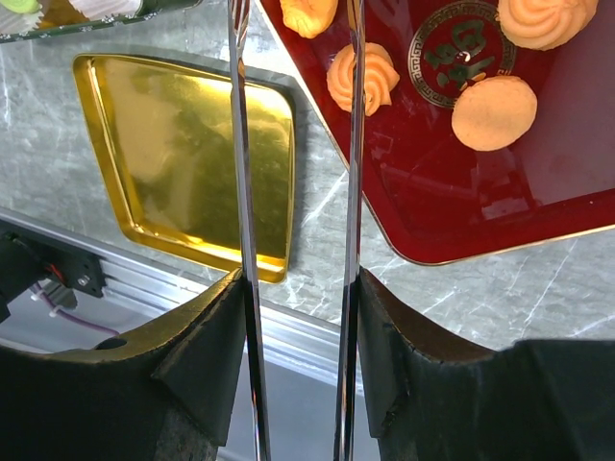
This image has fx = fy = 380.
Question: Is it the case that the spot at pixel 359,286 is closer to the camera than the spot at pixel 220,227? Reply YES or NO.
Answer: YES

Question: How long would a straight line from the spot at pixel 359,286 to the spot at pixel 159,45 be, in millimeters? Just the number.
Answer: 230

Question: what is distance between the spot at pixel 504,89 and the spot at pixel 438,166
(Unit: millimeters) Just the number.
Answer: 60

Question: Camera-to-spot at pixel 61,179 range, in millimeters? Just the number.
Answer: 372

Question: Calculate the distance from the spot at pixel 446,191 to the spot at pixel 61,179. (Unit: millimeters) Just the number.
Answer: 362

